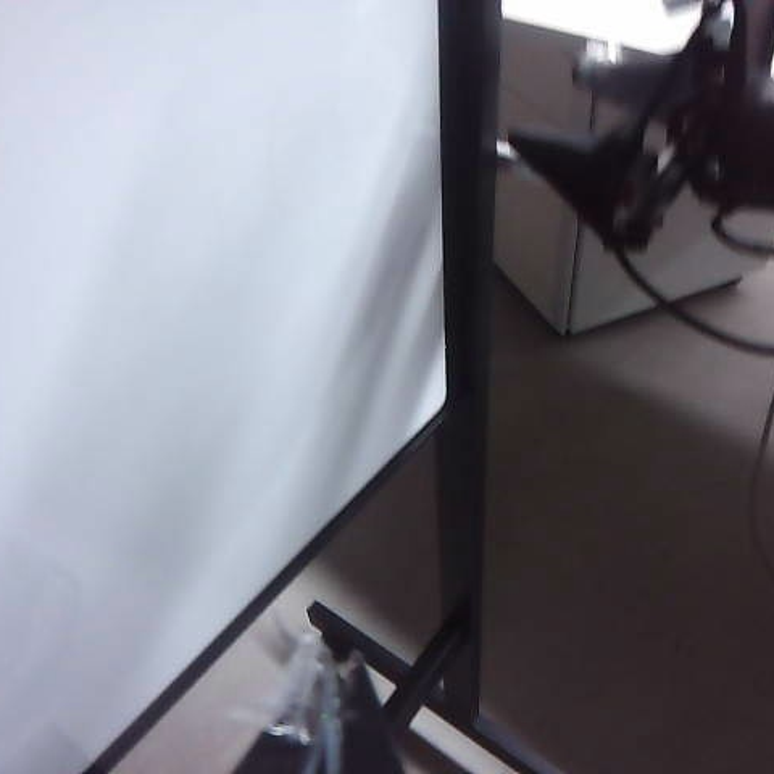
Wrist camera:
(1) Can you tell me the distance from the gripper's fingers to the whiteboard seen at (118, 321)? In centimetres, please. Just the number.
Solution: 22.1
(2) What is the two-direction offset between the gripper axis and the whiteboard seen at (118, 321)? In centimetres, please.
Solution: 10.3 left / 3.5 down
